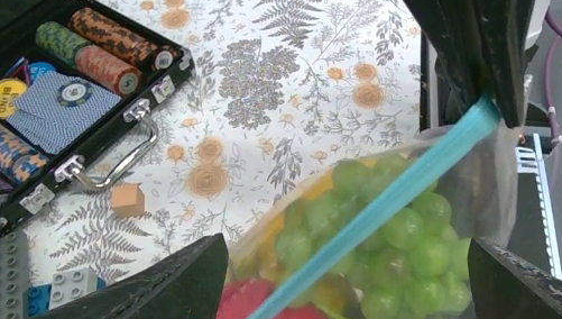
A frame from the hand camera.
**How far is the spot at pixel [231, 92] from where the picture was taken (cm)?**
62.4

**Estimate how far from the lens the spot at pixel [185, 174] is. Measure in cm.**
56.0

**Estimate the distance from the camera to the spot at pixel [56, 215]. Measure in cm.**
54.9

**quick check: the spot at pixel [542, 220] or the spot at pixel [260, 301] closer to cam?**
spot at pixel [260, 301]

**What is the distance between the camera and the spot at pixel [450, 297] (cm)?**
21.2

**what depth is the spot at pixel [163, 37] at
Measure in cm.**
63.8

